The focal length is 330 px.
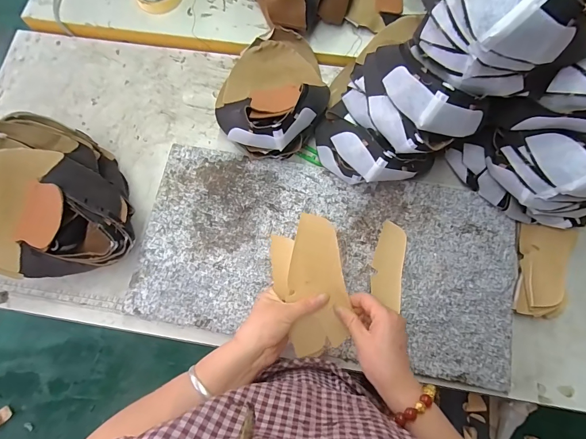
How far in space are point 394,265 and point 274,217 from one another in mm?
209

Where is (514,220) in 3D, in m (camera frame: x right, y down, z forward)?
(0.359, 0.002, 0.533)

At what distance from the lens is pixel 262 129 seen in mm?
492

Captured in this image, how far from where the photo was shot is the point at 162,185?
58.0 centimetres

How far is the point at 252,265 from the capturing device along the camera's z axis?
54.2 centimetres

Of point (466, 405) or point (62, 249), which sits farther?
point (466, 405)

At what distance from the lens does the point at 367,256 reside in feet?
1.754

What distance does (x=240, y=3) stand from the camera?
2.156 feet

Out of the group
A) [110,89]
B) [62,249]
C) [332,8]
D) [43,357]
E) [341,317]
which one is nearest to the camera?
[341,317]

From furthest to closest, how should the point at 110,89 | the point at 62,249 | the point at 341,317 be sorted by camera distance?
the point at 110,89
the point at 62,249
the point at 341,317

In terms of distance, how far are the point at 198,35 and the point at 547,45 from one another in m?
0.573

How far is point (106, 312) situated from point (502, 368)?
2.052 ft

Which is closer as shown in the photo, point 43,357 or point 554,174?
point 554,174

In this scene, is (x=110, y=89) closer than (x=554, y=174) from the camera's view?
No

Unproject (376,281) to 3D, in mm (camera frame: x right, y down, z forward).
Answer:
(132, 98, 522)

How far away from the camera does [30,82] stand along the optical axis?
0.667m

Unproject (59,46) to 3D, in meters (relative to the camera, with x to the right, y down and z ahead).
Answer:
(-0.463, -0.343, 0.666)

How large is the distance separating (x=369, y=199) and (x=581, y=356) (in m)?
0.401

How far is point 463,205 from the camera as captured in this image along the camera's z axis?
545 mm

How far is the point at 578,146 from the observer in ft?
1.272

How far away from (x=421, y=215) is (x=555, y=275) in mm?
207

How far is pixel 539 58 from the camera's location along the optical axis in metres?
0.314

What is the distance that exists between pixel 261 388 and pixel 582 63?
19.40 inches
